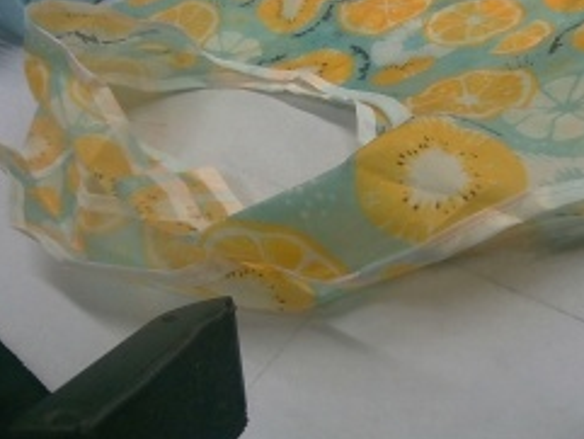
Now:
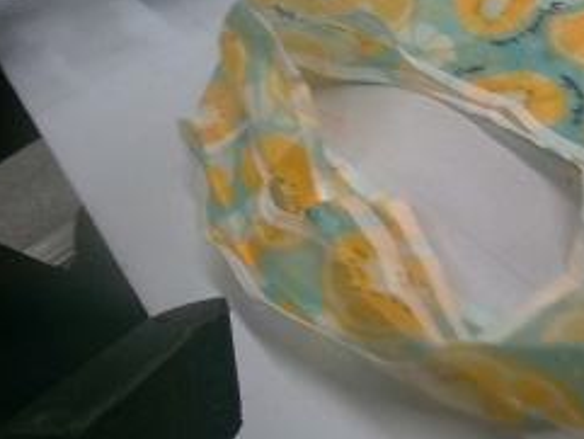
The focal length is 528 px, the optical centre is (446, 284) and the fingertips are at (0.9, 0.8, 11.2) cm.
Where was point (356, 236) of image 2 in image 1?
[150, 188]
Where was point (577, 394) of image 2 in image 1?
[313, 237]
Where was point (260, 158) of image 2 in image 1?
[80, 164]
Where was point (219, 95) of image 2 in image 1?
[44, 128]
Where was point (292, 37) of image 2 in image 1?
[104, 61]
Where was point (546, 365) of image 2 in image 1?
[278, 215]
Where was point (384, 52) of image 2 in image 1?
[197, 63]
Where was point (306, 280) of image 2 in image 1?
[132, 254]
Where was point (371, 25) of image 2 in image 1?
[175, 37]
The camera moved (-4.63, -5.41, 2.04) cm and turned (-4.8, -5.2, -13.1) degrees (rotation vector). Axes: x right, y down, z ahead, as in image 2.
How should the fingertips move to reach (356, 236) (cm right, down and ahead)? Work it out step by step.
In image 1: (150, 188)
Lens distortion: small
With the camera's turn undone = (150, 188) rotated by (4.8, 5.2, 13.1) degrees = (237, 89)
Disparity in y = 89 - 236 = -147 px
Pixels from centre = 89 - 284 = -195 px
Depth = (focal length * move down - pixels from centre * move ahead) / disparity = (528 * (-5.41) - (-195) * 2.04) / (-147) = (-2856.48 - (-397.8)) / (-147) = -2458.68 / (-147) = 16.7 cm
Right of the camera = (x - centre x) * depth / focal length = (356 - 446) * 16.7 / 528 = -2.8 cm
Down from the camera = (y - centre y) * depth / focal length = (236 - 284) * 16.7 / 528 = -1.5 cm
Offset = (right, down, depth) - fingertips = (-2.8, -1.5, 16.7) - (0.9, 0.8, 11.2) = (-3.7, -2.3, 5.5) cm
Is that point where the fingertips would close? no
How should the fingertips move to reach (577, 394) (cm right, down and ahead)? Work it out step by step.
In image 1: (313, 237)
Lens distortion: small
With the camera's turn undone = (313, 237) rotated by (4.8, 5.2, 13.1) degrees = (380, 170)
Disparity in y = 170 - 394 = -224 px
Pixels from centre = 170 - 284 = -114 px
Depth = (focal length * move down - pixels from centre * move ahead) / disparity = (528 * (-5.41) - (-114) * 2.04) / (-224) = (-2856.48 - (-232.56)) / (-224) = -2623.92 / (-224) = 11.7 cm
Right of the camera = (x - centre x) * depth / focal length = (577 - 446) * 11.7 / 528 = 2.9 cm
Down from the camera = (y - centre y) * depth / focal length = (394 - 284) * 11.7 / 528 = 2.4 cm
Offset = (right, down, depth) - fingertips = (2.9, 2.4, 11.7) - (0.9, 0.8, 11.2) = (2.0, 1.6, 0.5) cm
Is that point where the fingertips would close? maybe
